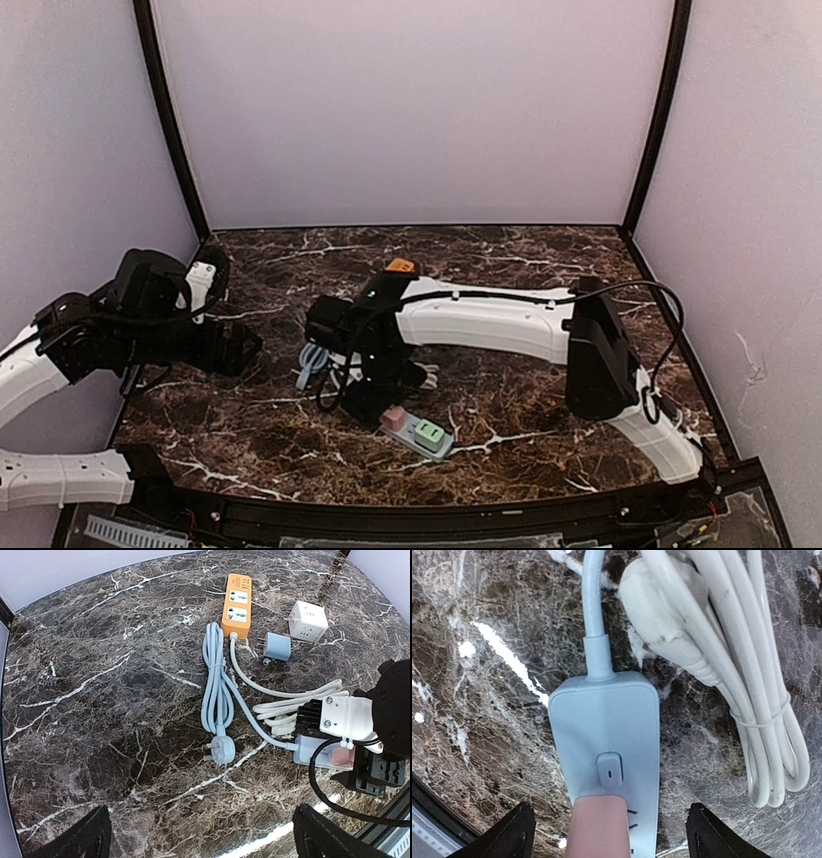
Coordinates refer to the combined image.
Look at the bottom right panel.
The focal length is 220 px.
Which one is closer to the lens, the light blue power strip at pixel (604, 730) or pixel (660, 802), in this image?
Should be the light blue power strip at pixel (604, 730).
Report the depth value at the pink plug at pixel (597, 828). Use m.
It's roughly 0.080 m from the lens.
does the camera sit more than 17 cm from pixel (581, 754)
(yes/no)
no
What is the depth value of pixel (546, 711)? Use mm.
Looks like 113 mm.
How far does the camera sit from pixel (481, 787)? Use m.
Pixel (481, 787) sits about 0.134 m away.
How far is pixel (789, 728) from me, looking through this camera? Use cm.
The depth is 8.2 cm.
